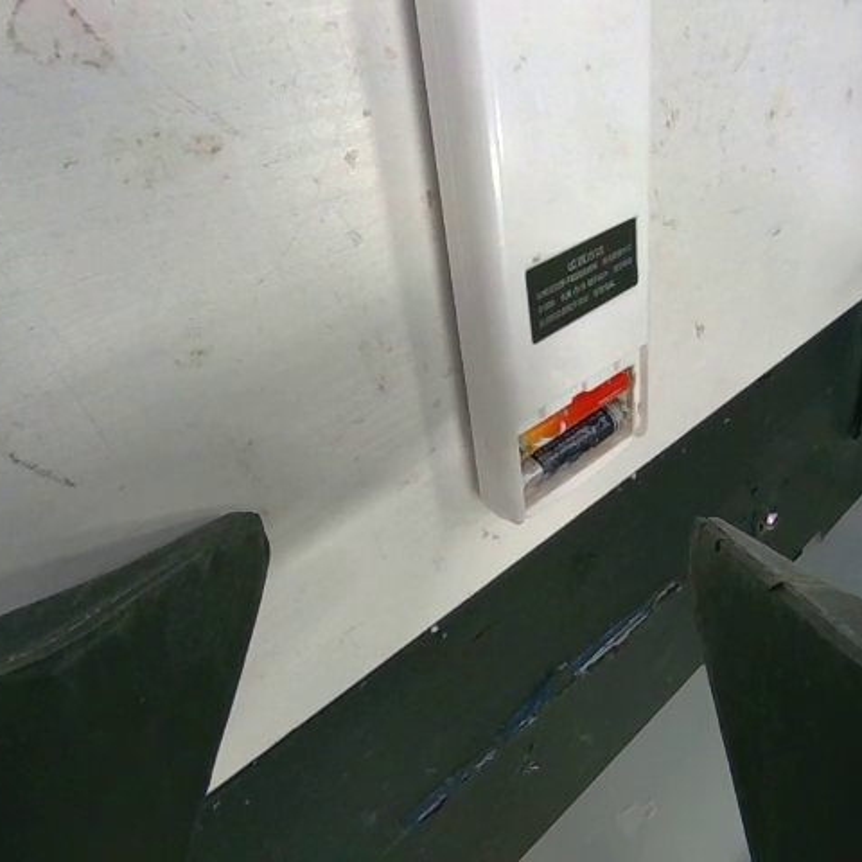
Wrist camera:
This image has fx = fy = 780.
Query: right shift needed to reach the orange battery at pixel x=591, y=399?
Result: yes
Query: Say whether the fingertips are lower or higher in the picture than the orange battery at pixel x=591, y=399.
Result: lower
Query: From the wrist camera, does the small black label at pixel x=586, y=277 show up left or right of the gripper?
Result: right
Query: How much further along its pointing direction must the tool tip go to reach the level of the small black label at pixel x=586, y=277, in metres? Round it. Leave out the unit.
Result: 0.06
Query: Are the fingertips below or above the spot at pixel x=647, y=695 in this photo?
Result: above
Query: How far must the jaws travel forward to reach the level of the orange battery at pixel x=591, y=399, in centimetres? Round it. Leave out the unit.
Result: 5
